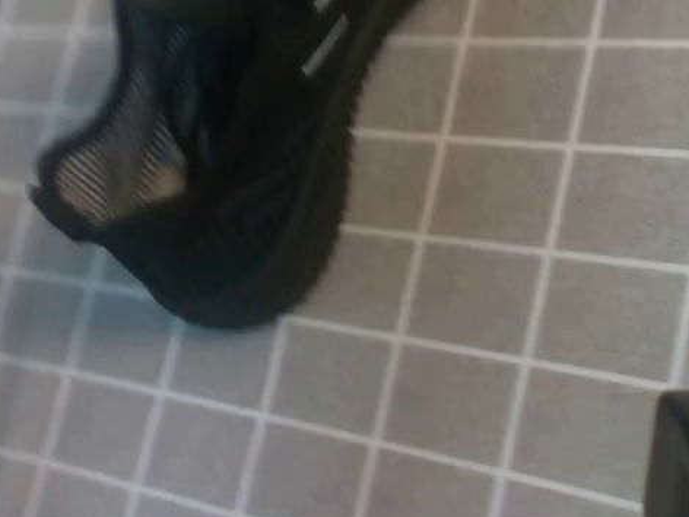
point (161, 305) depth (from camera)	368 mm
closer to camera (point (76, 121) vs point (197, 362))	point (197, 362)
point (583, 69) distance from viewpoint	316 mm
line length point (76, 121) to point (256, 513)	199 mm
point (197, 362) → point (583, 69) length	186 mm
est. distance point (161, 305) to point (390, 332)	103 mm
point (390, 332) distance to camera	324 mm
